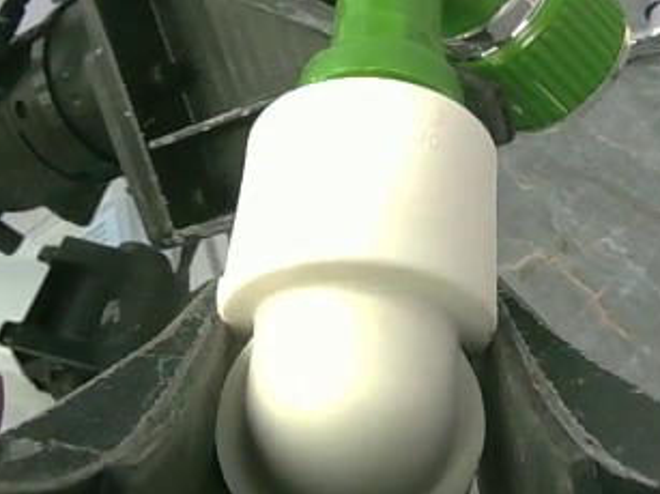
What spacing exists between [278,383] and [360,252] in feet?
0.06

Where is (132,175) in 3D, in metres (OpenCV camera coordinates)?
(-0.045, -0.017, 0.194)

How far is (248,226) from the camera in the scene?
0.373 feet

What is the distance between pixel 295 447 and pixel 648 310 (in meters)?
0.36

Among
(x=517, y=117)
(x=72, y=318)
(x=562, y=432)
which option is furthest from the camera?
(x=72, y=318)

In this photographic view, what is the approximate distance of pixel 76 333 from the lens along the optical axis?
1.401 ft

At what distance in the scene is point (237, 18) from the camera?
0.596ft

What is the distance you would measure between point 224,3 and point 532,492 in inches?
5.30

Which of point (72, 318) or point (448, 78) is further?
point (72, 318)

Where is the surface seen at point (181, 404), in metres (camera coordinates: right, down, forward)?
(-0.016, 0.017, 0.092)

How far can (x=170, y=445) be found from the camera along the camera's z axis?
0.272 ft

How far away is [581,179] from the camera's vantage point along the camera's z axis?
1.615 feet

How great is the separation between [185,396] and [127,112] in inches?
4.29

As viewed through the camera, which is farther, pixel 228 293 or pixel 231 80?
pixel 231 80

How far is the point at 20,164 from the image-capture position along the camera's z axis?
0.27 meters

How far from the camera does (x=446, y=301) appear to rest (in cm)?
11.0

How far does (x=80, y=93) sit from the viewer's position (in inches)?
9.42
